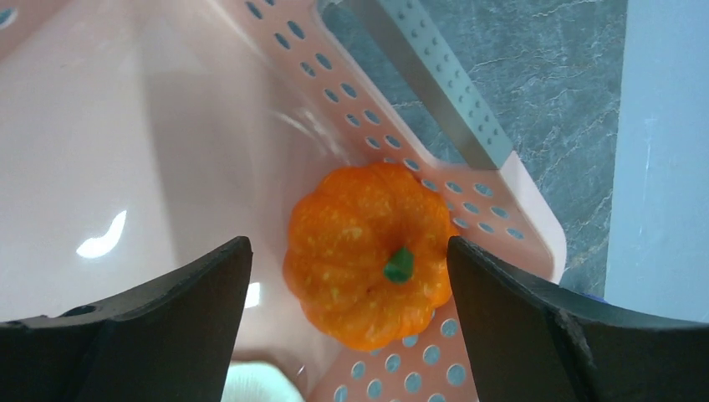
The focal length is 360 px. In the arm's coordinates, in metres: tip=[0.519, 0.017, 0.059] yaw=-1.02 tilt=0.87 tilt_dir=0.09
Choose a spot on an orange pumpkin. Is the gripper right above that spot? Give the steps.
Orange pumpkin: pixel (370, 229)
Where the gripper would land: (348, 242)
Offset right in the picture ≈ 0.004 m
Offset up in the picture ≈ 0.007 m
Picture right, in the arm's axes = (cos(yaw), sin(yaw)) = (cos(-1.02), sin(-1.02)) = (0.523, -0.852)
Picture up, in the arm's axes = (-sin(yaw), cos(yaw)) = (0.852, 0.523)
Move = offset right × picture right + offset up × picture up = 0.004 × (0.523, -0.852) + 0.007 × (0.852, 0.523) = (0.008, 0.000) m
Goal = tip + move = (0.519, 0.017) + (0.008, 0.000) = (0.527, 0.017) m
Length of the move = √(0.008² + 0.000²) = 0.008 m
Lined up (within 0.02 m)? 0.008 < 0.02, so yes
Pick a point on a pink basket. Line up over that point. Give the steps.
Pink basket: pixel (188, 106)
Where the gripper would land: (348, 242)
Offset right in the picture ≈ -0.055 m
Offset up in the picture ≈ 0.056 m
Picture right, in the arm's axes = (cos(yaw), sin(yaw)) = (cos(-1.02), sin(-1.02)) = (0.523, -0.852)
Picture up, in the arm's axes = (-sin(yaw), cos(yaw)) = (0.852, 0.523)
Move = offset right × picture right + offset up × picture up = -0.055 × (0.523, -0.852) + 0.056 × (0.852, 0.523) = (0.019, 0.076) m
Goal = tip + move = (0.519, 0.017) + (0.019, 0.076) = (0.538, 0.093) m
Length of the move = √(0.019² + 0.076²) = 0.078 m
Lined up before the move (within 0.02 m)? 0.078 ≥ 0.02, so no
